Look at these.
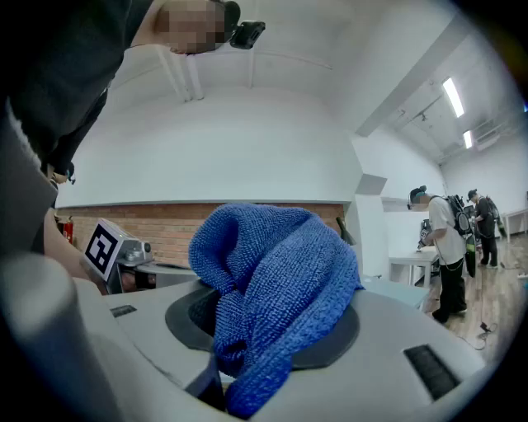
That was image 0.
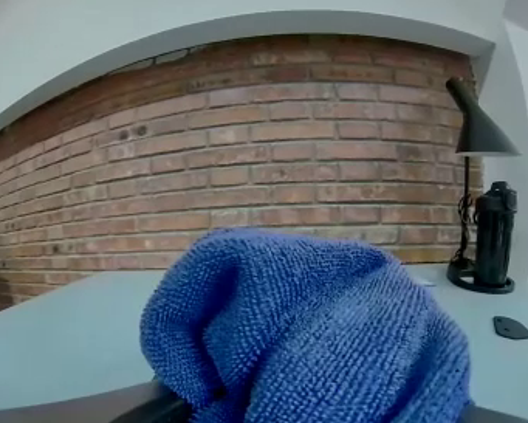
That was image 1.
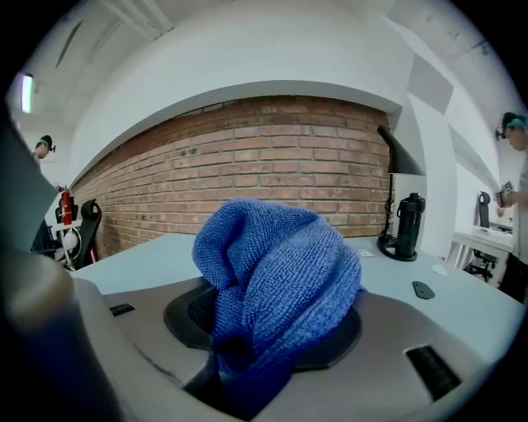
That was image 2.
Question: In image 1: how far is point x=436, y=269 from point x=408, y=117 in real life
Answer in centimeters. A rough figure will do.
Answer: 43

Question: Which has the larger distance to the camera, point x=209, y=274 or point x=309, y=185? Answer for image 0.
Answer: point x=309, y=185

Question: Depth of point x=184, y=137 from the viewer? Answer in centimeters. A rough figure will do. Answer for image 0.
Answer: 105

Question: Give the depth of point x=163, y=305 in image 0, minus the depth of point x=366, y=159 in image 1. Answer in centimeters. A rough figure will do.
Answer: -57

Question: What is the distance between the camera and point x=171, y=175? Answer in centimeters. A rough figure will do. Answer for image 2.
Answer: 59

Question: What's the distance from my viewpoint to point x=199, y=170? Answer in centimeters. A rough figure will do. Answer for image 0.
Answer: 99

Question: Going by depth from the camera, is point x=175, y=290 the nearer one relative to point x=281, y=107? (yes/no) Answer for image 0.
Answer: yes

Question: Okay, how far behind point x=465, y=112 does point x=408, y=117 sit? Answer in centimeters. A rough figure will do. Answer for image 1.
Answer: 18

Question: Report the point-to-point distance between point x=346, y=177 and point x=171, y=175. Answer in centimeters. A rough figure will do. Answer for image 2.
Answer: 89

